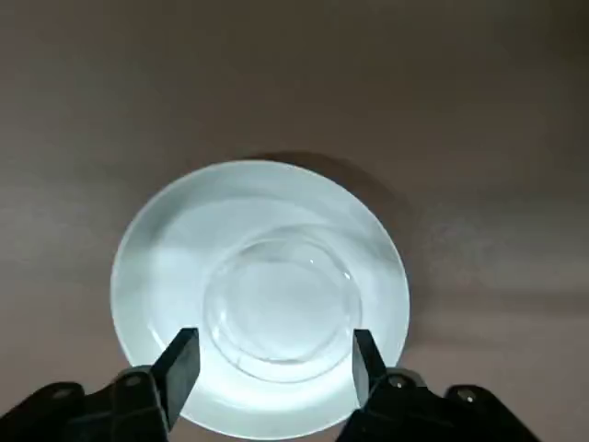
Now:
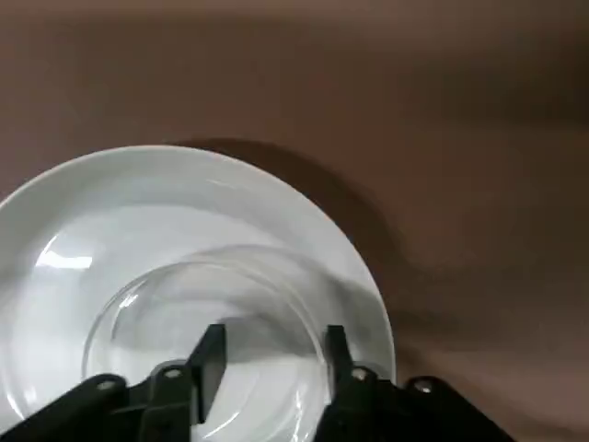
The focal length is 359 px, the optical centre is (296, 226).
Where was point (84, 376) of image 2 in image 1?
[190, 313]
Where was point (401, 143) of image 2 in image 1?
[413, 150]
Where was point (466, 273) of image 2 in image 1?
[458, 240]
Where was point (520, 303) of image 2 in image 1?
[497, 261]
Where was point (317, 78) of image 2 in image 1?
[353, 105]
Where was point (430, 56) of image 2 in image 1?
[434, 88]
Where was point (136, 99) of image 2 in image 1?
[227, 122]
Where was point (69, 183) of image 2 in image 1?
[186, 182]
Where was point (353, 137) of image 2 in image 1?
[379, 146]
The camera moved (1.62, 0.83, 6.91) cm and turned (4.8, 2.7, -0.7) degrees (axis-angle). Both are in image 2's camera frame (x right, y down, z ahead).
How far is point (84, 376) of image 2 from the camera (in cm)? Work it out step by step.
Match in image 1: (190, 313)
Lens distortion: small
Corrected for the turn = (190, 313) rotated by (-4.8, -2.7, 0.7) degrees = (167, 346)
Parallax in x = 167 - 84 = 83 px
Pixels from centre = 167 - 296 = -129 px
Depth = (focal length · move right - pixels from centre · move ahead) / parallax = (359 · 1.62 - (-129) · 6.91) / 83 = (581.58 - (-891.39)) / 83 = 1472.97 / 83 = 17.7 cm
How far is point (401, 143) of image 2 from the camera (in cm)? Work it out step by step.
Match in image 1: (413, 150)
Lens distortion: small
Corrected for the turn = (413, 150) rotated by (-4.8, -2.7, 0.7) degrees = (394, 183)
Parallax in y = 183 - 143 = 40 px
Pixels from centre = 183 - 226 = -43 px
Depth = (focal length · move down - pixels from centre · move ahead) / parallax = (359 · 0.83 - (-43) · 6.91) / 40 = (297.97 - (-297.13)) / 40 = 595.1 / 40 = 14.9 cm
